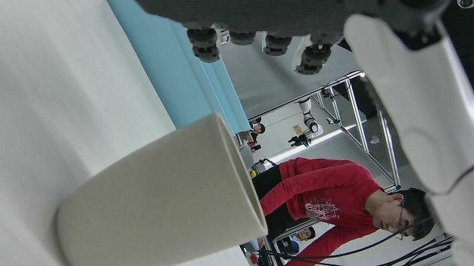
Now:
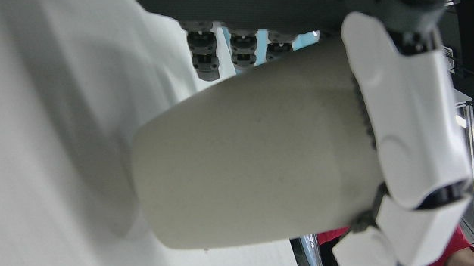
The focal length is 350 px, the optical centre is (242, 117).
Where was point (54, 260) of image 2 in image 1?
out of view
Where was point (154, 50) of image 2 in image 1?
[102, 141]
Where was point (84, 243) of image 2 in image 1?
out of view
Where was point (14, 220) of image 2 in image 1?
out of view
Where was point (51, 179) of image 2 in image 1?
out of view
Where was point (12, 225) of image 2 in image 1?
out of view
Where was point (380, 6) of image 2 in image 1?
on the gripper
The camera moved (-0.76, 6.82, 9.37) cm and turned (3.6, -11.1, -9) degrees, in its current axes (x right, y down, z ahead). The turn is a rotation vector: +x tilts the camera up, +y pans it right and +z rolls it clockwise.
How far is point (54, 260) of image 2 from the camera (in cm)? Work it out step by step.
Match in image 1: out of view, so can't triangulate
Depth ~ 10.4 cm
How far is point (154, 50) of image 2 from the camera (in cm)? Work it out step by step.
Match in image 1: (102, 141)
Lens distortion: small
Corrected for the turn = (102, 141) rotated by (-3.6, 11.1, 9) degrees = (172, 145)
Shift in y = 145 - 50 = 95 px
Pixels from centre = 145 - 117 = 28 px
Depth = (focal length * move down - pixels from centre * move ahead) / shift = (350 * 6.82 - 28 * 9.37) / 95 = (2387 - 262.36) / 95 = 2124.64 / 95 = 22.4 cm
